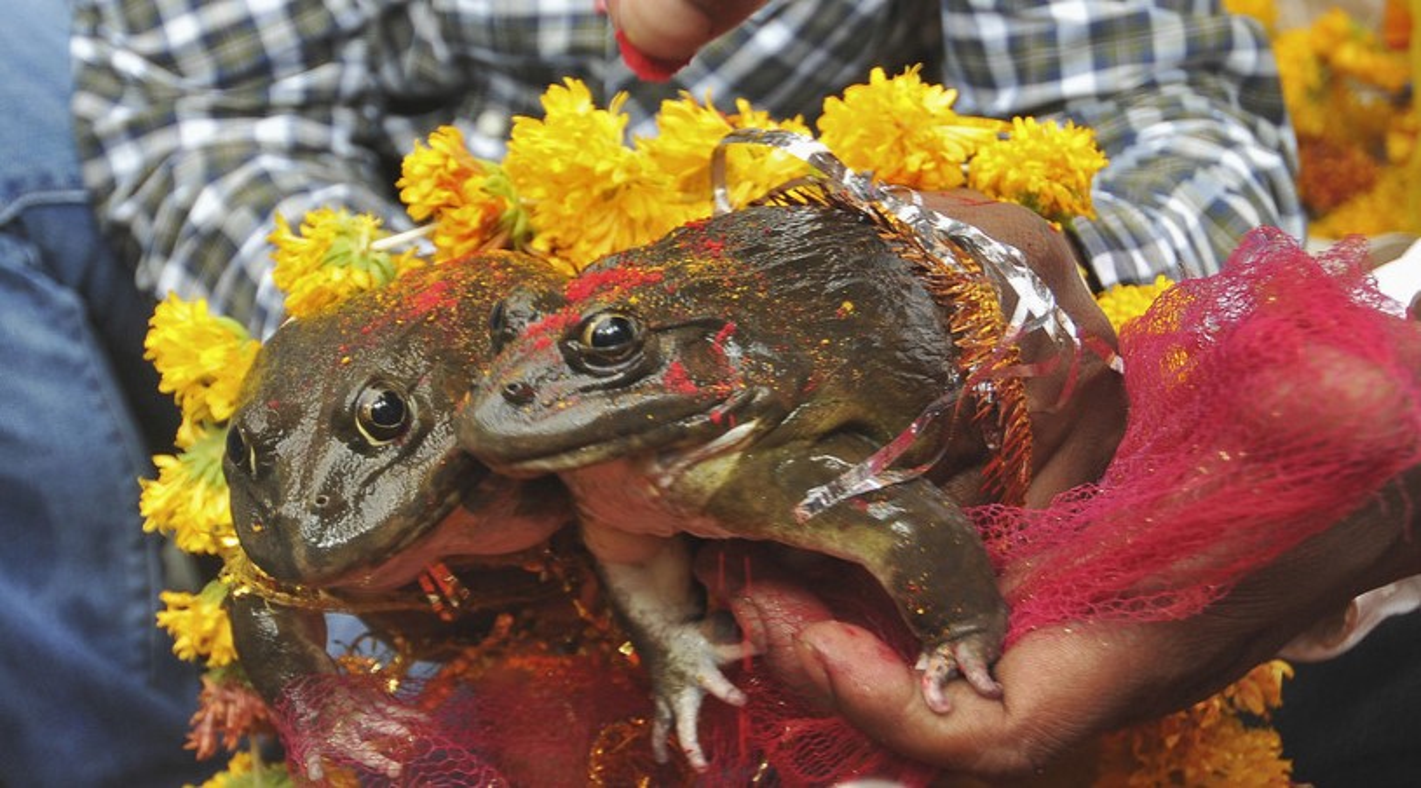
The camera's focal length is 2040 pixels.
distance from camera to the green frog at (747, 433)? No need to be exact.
0.42 m
